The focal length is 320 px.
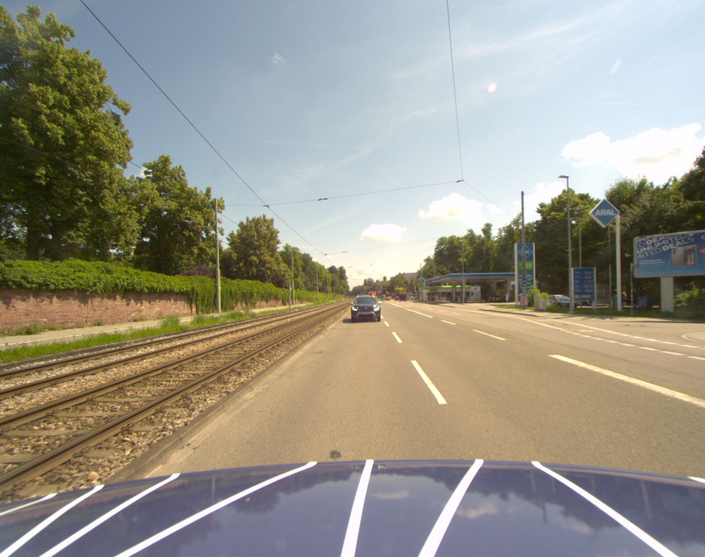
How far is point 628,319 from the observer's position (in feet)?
62.6

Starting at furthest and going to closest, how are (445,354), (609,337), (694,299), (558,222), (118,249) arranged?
(558,222)
(694,299)
(118,249)
(609,337)
(445,354)

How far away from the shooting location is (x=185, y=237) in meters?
29.5

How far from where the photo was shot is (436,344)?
1037 centimetres

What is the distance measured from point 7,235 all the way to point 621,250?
130 ft

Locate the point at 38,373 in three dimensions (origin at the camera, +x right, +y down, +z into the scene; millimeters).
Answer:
(-7192, 2207, 7757)

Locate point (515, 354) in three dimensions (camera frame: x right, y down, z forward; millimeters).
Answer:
(4297, 2003, 8127)

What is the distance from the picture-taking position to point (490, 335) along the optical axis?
12.1 metres

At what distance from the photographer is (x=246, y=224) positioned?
183ft

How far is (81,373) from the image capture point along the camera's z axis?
8.23 meters

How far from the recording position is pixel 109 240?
890 inches

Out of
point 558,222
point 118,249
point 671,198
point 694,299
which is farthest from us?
point 558,222

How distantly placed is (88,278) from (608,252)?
105 feet

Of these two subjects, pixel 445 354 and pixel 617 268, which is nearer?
pixel 445 354

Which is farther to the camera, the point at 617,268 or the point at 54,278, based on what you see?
the point at 617,268

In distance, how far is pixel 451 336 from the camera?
11.9 meters

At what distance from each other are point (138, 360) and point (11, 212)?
65.8 feet

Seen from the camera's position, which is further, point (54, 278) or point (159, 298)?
point (159, 298)

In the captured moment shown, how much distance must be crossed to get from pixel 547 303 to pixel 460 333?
2352 centimetres

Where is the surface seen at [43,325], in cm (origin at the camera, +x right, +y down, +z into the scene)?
(-1318, 205, 1459)

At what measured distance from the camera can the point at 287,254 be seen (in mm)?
77122

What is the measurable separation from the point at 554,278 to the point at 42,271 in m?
49.8

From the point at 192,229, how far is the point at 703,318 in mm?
37695
